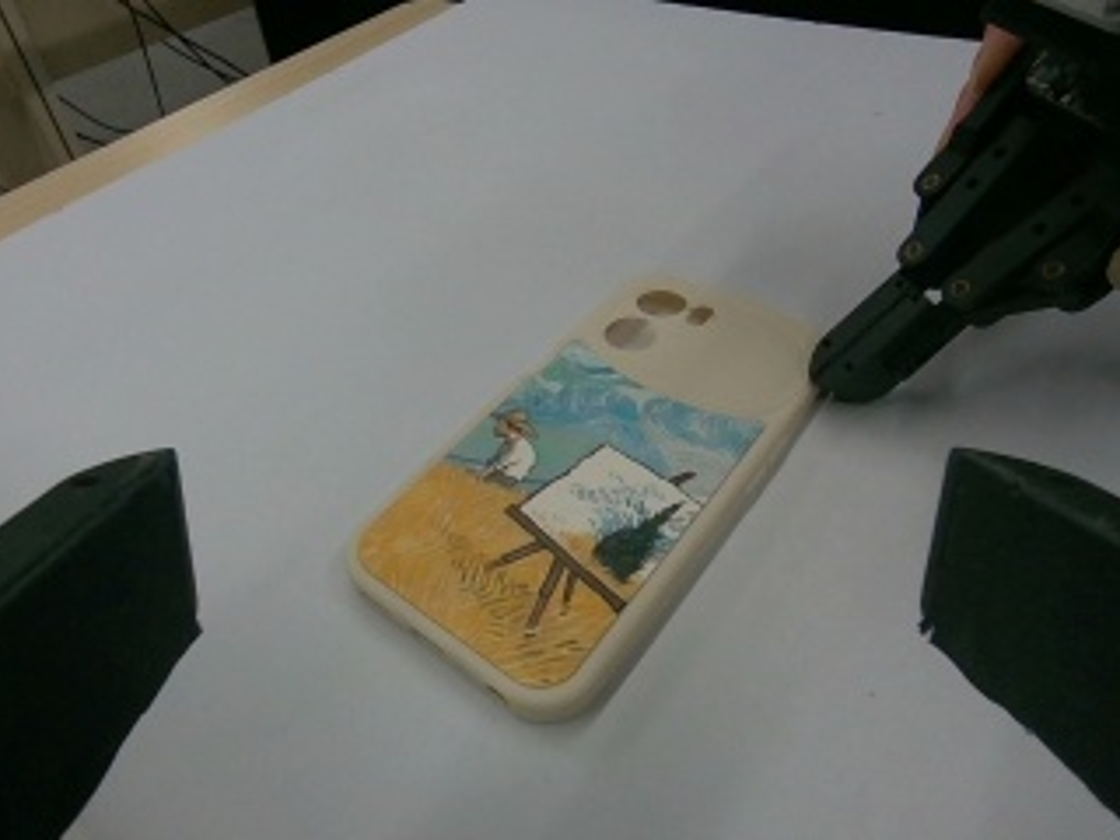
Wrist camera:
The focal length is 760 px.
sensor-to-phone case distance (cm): 20.7
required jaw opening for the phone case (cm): 8.2
